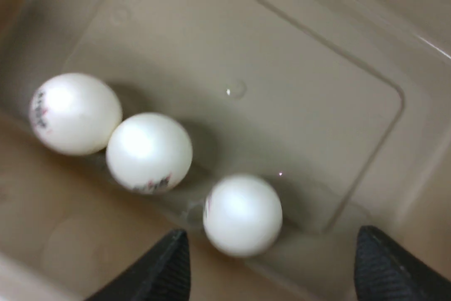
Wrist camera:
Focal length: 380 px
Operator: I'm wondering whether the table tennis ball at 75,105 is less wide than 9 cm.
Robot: Yes.
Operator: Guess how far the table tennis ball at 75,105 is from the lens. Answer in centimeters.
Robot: Approx. 17.0 cm.
